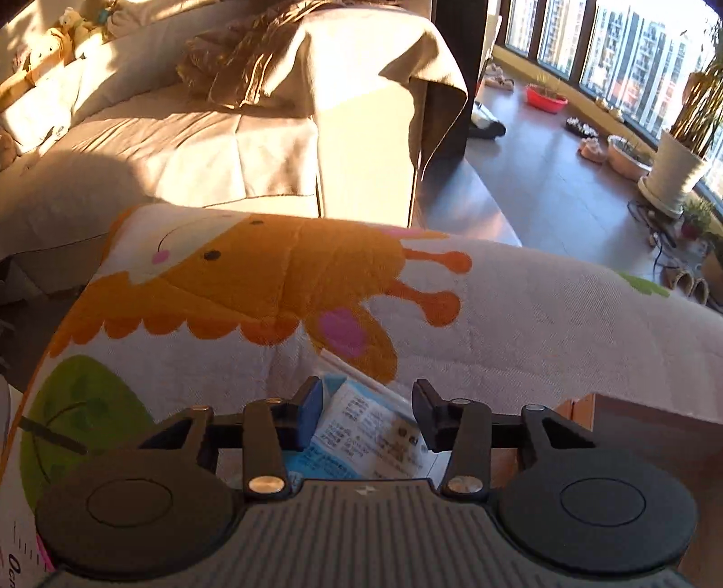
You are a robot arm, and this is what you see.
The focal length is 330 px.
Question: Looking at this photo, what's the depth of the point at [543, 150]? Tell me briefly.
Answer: About 148.3 cm from the camera.

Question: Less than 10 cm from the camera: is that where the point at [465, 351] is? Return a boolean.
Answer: False

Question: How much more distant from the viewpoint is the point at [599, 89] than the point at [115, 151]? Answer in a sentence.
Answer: The point at [599, 89] is 117.2 cm farther back.

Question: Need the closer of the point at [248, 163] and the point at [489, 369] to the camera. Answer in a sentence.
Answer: The point at [489, 369] is closest.

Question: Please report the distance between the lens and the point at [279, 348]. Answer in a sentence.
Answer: It's roughly 20.1 cm from the lens.

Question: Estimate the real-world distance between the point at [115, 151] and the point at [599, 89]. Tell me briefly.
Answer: Around 300.0 cm.

